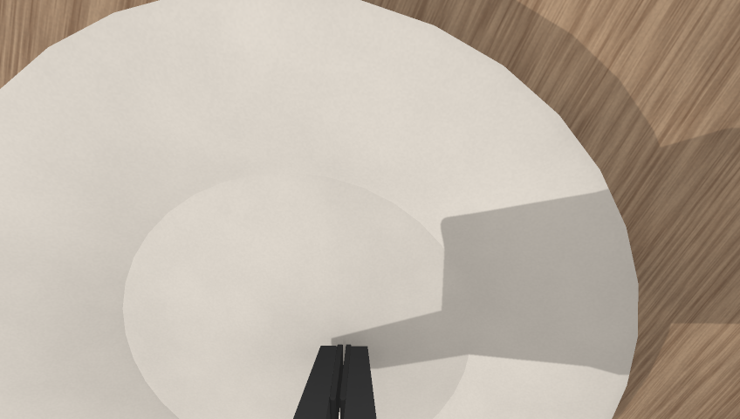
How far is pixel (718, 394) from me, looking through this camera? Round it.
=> Approx. 0.14 meters.
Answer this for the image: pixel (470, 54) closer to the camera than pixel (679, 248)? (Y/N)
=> Y.
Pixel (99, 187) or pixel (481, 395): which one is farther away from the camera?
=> Pixel (481, 395).
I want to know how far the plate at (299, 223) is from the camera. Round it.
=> Approx. 0.11 meters.
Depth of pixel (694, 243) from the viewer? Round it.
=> Approx. 0.12 meters.
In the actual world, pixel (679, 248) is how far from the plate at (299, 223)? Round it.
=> Approx. 0.12 meters.
